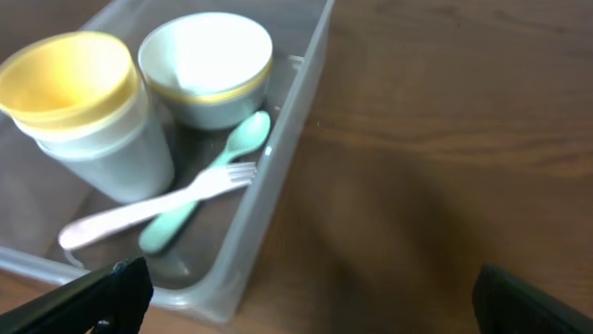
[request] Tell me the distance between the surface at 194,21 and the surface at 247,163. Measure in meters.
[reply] 0.157 m
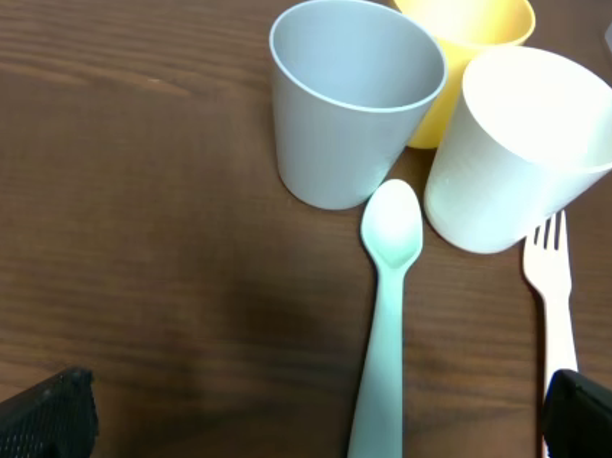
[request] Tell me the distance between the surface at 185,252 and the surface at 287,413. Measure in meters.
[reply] 0.090 m
